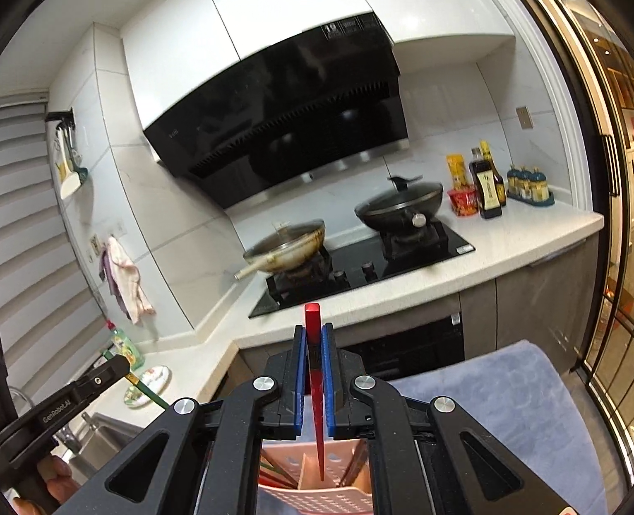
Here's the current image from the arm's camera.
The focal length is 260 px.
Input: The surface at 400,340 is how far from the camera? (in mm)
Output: That's 676 mm.
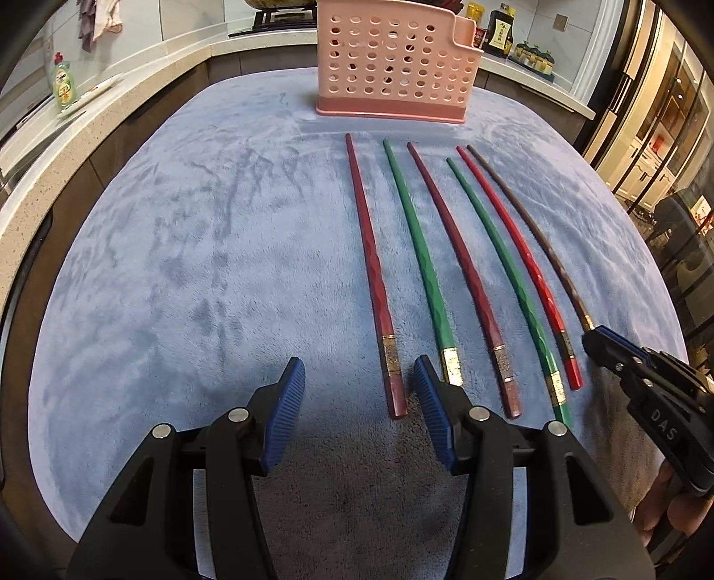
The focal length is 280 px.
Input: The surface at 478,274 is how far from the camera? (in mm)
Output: That's 158 mm.
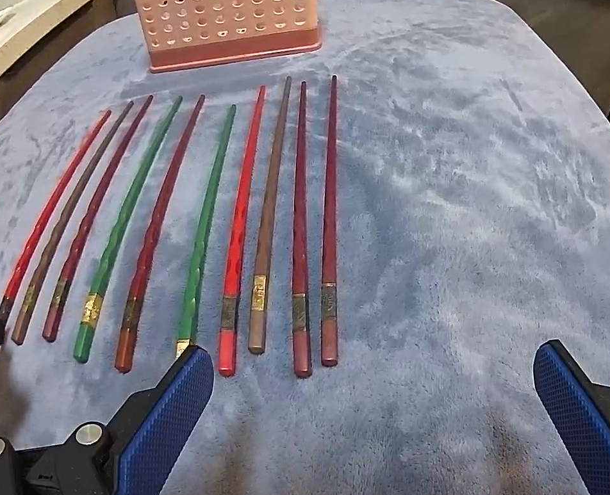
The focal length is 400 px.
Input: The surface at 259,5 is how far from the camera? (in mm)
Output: That's 318 mm.
